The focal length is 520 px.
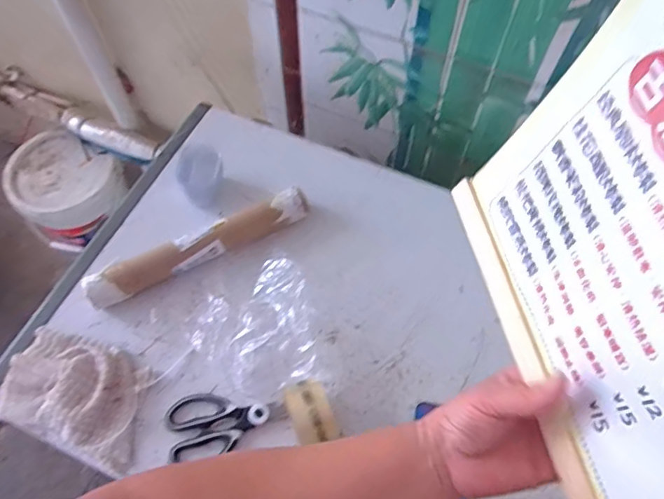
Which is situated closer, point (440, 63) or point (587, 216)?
point (587, 216)

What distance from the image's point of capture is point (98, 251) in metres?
0.747

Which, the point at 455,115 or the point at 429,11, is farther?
the point at 455,115

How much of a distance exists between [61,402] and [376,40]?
65.4 centimetres

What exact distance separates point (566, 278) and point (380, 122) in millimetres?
646

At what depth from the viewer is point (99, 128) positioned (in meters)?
1.277

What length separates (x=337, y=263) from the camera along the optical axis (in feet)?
2.476

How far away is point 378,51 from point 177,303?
482 millimetres

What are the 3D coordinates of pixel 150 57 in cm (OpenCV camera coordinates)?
(-39.2, -41.4, 113.2)

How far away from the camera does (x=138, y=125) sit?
50.26 inches

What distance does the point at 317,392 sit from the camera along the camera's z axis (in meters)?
0.577

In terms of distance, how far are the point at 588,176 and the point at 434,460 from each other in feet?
0.734

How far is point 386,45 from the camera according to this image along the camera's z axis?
0.792 metres

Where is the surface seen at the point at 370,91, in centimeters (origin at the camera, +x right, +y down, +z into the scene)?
(6.5, -26.7, 88.4)

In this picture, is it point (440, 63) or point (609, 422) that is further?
point (440, 63)

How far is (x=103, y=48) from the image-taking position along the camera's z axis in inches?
45.05

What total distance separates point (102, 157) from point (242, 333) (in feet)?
3.002

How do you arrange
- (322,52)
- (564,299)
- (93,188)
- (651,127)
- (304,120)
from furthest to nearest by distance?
(93,188) > (304,120) > (322,52) > (564,299) > (651,127)

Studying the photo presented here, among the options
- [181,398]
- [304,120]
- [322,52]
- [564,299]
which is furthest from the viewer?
[304,120]

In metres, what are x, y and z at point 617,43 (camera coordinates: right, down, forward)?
(0.159, -0.115, 0.291)

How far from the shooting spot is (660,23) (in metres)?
0.263

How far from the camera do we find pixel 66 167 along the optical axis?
1371 millimetres

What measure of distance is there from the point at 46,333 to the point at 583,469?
0.627 metres
